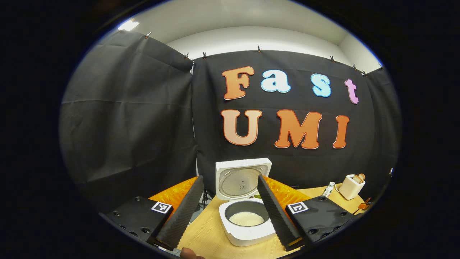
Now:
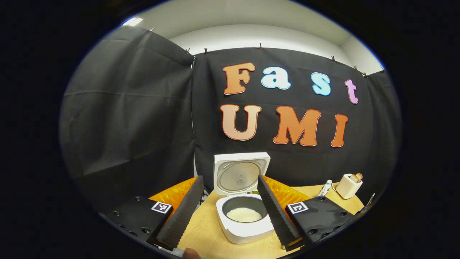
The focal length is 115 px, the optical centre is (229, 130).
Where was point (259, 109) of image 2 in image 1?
[260, 113]
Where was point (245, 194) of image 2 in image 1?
[247, 199]
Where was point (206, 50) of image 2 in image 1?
[205, 54]
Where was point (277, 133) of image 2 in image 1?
[279, 137]
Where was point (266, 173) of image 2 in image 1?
[269, 177]
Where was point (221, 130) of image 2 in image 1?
[222, 135]
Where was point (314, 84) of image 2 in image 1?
[314, 86]
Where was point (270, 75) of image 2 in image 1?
[270, 79]
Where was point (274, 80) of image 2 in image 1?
[274, 83]
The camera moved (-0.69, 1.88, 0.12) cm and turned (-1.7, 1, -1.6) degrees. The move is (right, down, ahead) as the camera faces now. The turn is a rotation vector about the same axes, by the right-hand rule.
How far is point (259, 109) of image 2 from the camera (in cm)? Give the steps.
Same point in image 1: (260, 113)
Lens distortion: small
Corrected for the turn = (260, 113) rotated by (1.7, -1, 1.6) degrees = (259, 110)
Shift in y = 110 - 109 = 1 px, too small to triangulate
Depth by eye: about 84.7 cm
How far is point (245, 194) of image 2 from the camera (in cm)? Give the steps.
Same point in image 1: (247, 199)
Lens distortion: too large to triangulate
Depth by eye: about 50.6 cm
